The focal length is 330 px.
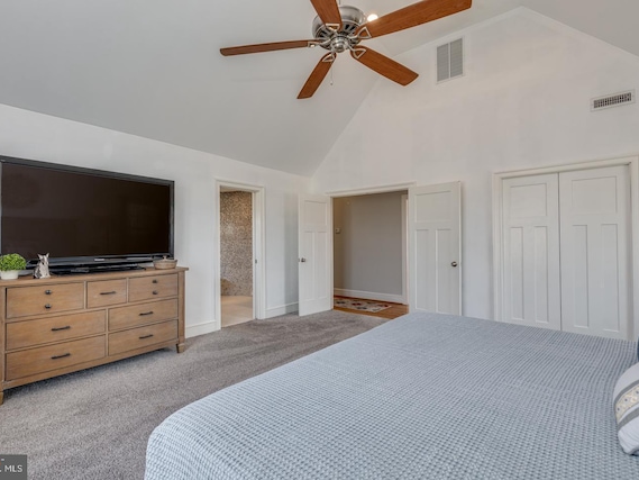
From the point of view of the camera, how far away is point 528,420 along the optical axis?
976mm

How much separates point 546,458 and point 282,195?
4907mm

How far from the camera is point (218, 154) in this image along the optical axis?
444cm

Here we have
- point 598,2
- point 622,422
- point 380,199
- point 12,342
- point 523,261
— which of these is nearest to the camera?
point 622,422

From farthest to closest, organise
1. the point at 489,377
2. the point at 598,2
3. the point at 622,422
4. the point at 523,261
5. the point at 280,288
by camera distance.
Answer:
the point at 280,288, the point at 523,261, the point at 598,2, the point at 489,377, the point at 622,422

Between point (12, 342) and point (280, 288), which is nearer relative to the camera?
point (12, 342)

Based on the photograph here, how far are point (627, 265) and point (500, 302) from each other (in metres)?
1.18

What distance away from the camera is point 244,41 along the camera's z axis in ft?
10.7

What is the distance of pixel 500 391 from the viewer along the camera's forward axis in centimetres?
117

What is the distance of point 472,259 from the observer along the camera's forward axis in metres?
4.18

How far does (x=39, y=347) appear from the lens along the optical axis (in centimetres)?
249

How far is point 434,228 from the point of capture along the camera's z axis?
173 inches

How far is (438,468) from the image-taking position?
0.76 m

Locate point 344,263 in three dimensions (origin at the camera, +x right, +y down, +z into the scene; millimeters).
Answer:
(539, 526, 7475)

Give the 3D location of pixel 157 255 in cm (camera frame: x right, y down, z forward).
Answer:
(-174, 17, 353)

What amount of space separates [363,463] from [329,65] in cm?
269

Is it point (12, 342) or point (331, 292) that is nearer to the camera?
point (12, 342)

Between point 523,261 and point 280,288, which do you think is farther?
point 280,288

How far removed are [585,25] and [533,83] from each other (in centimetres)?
61

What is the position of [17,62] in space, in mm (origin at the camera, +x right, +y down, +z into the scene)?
(-2358, -1383, 2526)

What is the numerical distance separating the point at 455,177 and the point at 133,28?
3750 millimetres

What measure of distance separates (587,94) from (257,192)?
4.07 m

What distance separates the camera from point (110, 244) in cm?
314
